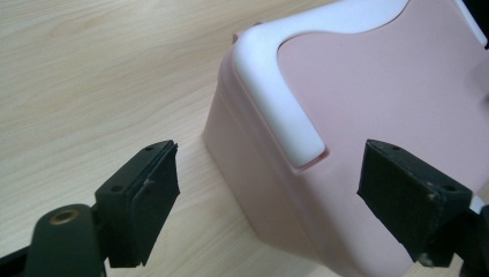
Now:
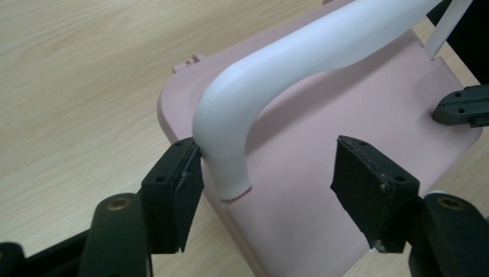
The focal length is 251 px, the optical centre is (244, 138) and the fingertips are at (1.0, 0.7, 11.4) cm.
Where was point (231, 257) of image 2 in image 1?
[258, 253]
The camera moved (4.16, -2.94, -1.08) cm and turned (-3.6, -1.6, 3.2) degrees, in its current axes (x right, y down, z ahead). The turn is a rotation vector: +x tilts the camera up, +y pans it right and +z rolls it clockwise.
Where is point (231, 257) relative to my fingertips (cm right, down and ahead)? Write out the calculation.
Match in image 1: (258, 253)
Lens distortion: small
Corrected for the turn = (258, 253) rotated by (3.6, 1.6, -3.2) degrees = (270, 234)
Parallax in x = 270 − 231 = 39 px
Pixels from centre = 270 − 244 = 26 px
Depth = (focal length × move right − pixels from centre × move ahead) ÷ parallax = (251 × 4.16 − 26 × (-1.08)) ÷ 39 = (1044.16 − (-28.08)) ÷ 39 = 1072.24 ÷ 39 = 27.5 cm
Right of the camera = (x − centre x) × depth ÷ focal length = (231 − 244) × 27.5 ÷ 251 = -1.4 cm
Down from the camera = (y − centre y) × depth ÷ focal length = (257 − 138) × 27.5 ÷ 251 = 13.0 cm
Offset = (right, down, depth) − fingertips = (-1.4, 13.0, 27.5) − (1.0, 0.7, 11.4) = (-2.4, 12.3, 16.1) cm
Between the fingers? no
